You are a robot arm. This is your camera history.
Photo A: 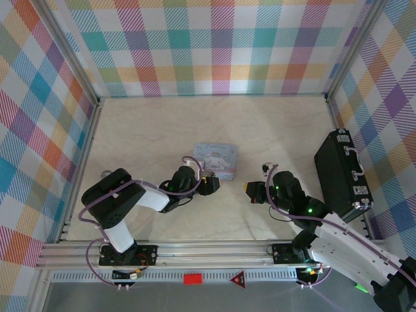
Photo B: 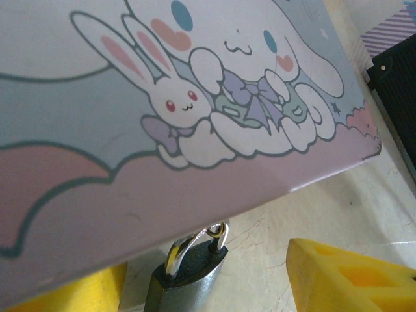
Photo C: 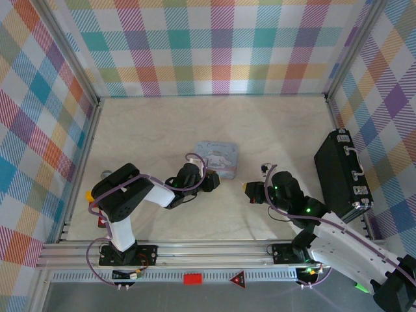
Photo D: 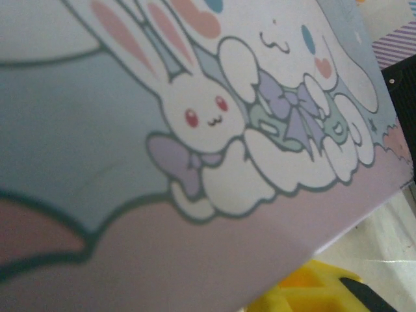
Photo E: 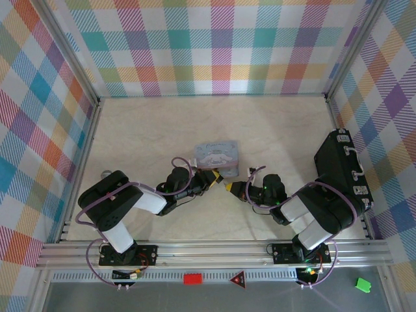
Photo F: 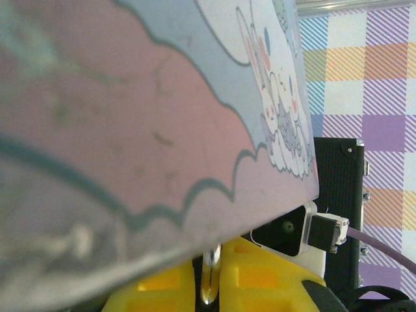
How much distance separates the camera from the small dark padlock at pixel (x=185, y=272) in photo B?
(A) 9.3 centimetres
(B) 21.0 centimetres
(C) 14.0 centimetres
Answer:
A
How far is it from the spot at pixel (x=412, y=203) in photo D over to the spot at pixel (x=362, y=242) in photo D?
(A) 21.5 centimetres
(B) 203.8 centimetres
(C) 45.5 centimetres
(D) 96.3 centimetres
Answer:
A
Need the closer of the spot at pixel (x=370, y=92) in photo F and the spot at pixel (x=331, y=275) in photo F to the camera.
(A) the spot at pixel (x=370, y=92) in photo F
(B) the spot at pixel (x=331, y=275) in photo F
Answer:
B
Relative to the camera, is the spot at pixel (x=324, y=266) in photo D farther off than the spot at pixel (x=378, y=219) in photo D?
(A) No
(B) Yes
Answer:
A
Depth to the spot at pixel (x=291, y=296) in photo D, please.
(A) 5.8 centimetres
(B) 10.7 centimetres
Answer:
A
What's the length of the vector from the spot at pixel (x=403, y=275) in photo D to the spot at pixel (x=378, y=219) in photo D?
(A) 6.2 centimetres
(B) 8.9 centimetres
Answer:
A
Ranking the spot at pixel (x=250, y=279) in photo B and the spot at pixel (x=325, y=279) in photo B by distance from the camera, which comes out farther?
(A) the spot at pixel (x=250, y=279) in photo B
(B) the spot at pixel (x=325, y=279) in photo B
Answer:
A
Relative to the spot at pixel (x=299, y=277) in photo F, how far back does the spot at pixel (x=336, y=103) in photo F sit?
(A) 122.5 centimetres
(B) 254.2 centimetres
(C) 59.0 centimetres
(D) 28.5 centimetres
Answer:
C
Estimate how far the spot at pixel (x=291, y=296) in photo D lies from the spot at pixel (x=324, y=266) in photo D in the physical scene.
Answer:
1.8 centimetres.
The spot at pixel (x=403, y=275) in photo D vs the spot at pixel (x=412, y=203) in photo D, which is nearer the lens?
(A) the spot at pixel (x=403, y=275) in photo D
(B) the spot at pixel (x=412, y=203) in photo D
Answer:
A
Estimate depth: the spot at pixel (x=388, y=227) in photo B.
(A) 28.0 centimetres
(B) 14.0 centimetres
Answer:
A
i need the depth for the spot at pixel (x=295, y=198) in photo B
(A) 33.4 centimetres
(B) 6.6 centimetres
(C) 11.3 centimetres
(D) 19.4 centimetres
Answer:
D
